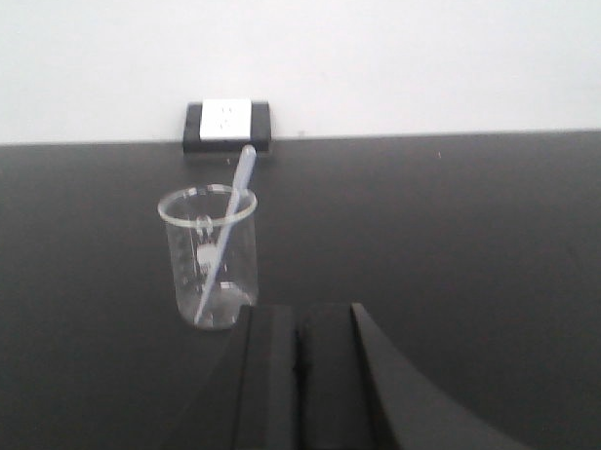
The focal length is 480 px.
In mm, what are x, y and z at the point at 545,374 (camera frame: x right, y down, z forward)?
(168, 103, 335)

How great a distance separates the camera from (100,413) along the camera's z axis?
1.038ft

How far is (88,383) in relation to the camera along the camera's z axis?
0.342 m

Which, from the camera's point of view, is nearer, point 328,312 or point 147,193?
point 328,312

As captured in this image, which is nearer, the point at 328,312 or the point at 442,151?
the point at 328,312

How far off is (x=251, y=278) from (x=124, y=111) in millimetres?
615

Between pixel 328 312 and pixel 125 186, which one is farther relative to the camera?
pixel 125 186

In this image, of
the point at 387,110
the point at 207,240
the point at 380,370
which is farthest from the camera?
the point at 387,110

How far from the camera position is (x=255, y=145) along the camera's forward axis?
2.694 ft

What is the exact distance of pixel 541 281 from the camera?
437 millimetres

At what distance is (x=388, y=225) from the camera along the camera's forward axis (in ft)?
1.802

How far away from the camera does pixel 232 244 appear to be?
1.196 ft

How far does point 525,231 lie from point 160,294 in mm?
385

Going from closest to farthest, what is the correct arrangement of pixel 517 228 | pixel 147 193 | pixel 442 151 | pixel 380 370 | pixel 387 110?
pixel 380 370, pixel 517 228, pixel 147 193, pixel 442 151, pixel 387 110

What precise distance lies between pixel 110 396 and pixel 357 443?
0.978ft

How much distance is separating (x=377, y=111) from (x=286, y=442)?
2.805ft

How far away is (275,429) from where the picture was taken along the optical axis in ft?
0.248

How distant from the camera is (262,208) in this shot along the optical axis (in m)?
0.604

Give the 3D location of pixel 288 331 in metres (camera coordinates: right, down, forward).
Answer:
(-0.003, 0.023, 0.103)

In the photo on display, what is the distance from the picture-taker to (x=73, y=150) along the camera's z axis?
2.832 feet

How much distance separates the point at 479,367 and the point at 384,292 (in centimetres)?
10.7

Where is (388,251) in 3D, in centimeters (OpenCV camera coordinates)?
(9.0, 2.7, 49.3)
